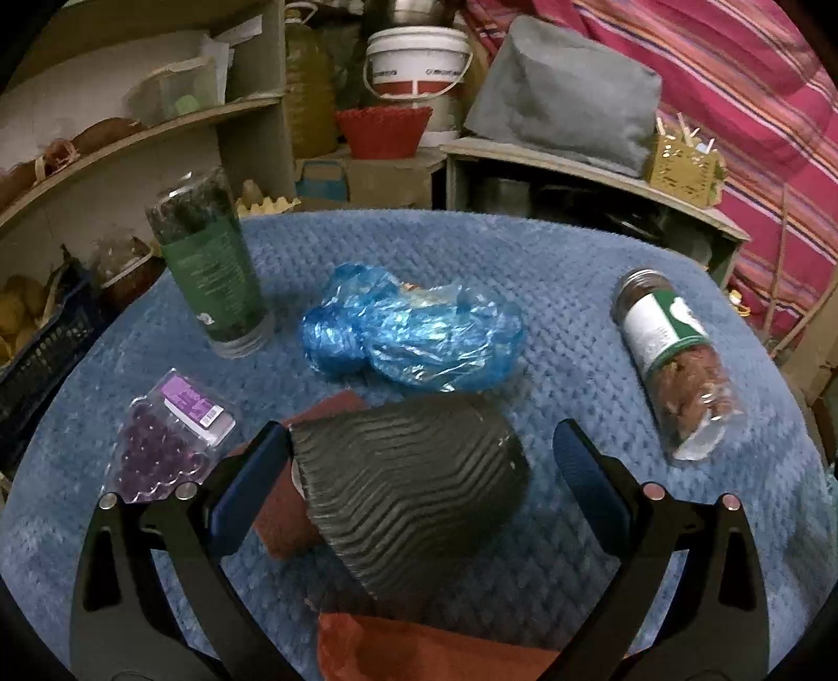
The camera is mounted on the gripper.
Would a hand coming straight in from the left edge of the frame pass the upright dark-green jar's horizontal position before reaching the dark ribbed wrapper's?
(1) yes
(2) no

(1)

Pick the item nearer the photo's right edge: the purple bead blister pack or the dark ribbed wrapper?
(1) the dark ribbed wrapper
(2) the purple bead blister pack

(1)

To set a sponge in the same half of the image as the upright dark-green jar, should the robot put it in the right or left half?
(1) right
(2) left

(2)

